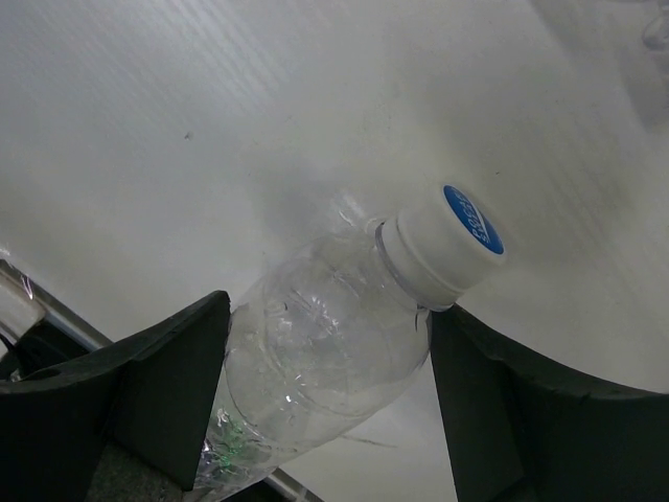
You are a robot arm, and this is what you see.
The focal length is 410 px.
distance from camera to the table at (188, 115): 6 inches
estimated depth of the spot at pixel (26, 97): 6 inches
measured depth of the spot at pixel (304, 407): 6 inches
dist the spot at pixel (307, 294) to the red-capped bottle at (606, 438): not in view
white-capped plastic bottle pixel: (314, 366)
